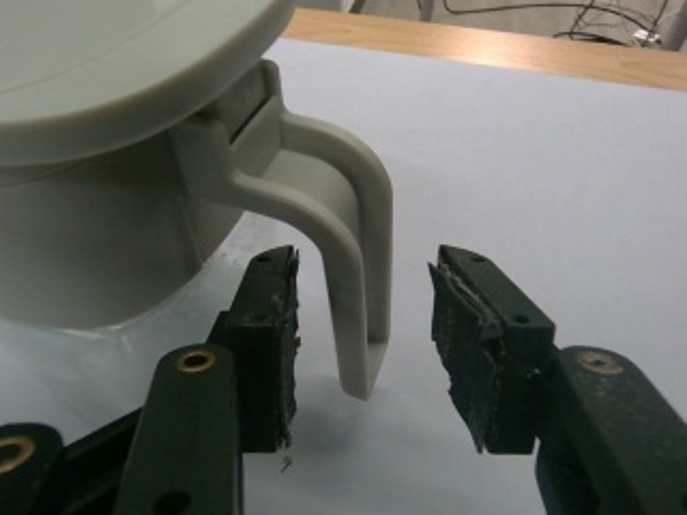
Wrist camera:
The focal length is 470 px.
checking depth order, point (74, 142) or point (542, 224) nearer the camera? point (74, 142)
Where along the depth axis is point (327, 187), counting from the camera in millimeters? 91
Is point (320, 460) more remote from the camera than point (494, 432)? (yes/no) yes
